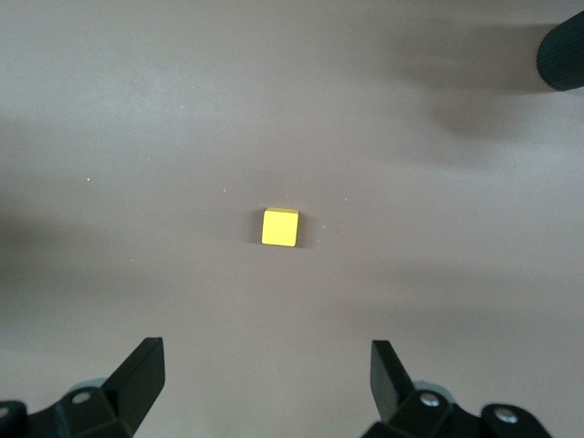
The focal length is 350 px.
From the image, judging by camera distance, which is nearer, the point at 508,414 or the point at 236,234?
the point at 508,414

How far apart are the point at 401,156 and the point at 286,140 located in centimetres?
18.1

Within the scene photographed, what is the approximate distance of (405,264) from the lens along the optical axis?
57.1cm

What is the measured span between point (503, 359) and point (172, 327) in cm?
56.3

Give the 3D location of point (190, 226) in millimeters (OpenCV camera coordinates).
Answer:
(-169, 10, 573)

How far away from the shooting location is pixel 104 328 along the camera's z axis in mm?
605

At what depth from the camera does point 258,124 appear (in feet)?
1.789

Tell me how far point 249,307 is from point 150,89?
1.252ft

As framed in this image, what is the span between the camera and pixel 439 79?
0.527m

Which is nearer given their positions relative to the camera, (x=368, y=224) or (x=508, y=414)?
(x=508, y=414)

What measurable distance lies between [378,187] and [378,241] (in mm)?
86

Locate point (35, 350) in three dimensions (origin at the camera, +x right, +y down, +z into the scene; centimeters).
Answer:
(-45.6, 23.0, 61.5)

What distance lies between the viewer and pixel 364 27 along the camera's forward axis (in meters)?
0.519

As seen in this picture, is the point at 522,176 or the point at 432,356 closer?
the point at 522,176

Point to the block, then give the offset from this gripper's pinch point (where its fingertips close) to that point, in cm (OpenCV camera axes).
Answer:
(280,228), offset (-0.9, -4.8, 35.3)

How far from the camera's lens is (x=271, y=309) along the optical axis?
591 millimetres

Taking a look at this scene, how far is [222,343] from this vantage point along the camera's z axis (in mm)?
602

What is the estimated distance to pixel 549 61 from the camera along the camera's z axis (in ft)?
1.584
